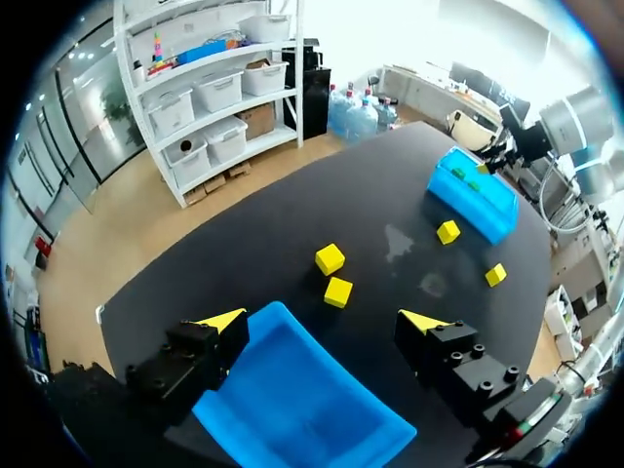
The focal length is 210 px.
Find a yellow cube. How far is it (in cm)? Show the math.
Position in the image: (330, 258)
Edges: (322, 249), (337, 269)
Apparent size = √((337 − 322)² + (269 − 249)²) = 25 px
True size ≈ 3.6 cm
Distance = focal length × true size ÷ apparent size = 210 × 3.6 ÷ 25 = 30.2 cm
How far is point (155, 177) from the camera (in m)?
1.46
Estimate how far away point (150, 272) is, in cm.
28.0
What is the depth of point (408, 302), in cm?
28.2
